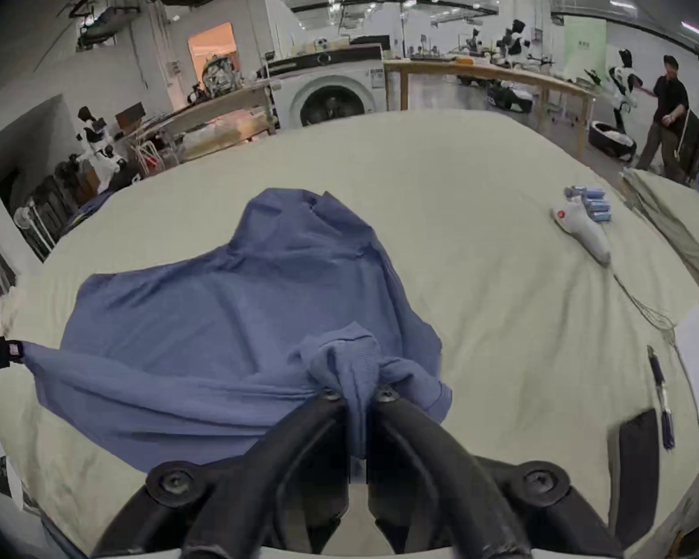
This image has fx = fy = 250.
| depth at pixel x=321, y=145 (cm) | 60.6 |
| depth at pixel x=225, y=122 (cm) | 152.7 |
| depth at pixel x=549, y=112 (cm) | 282.4 |
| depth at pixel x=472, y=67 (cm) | 93.0 |
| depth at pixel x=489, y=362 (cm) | 20.8 |
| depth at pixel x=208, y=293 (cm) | 30.8 |
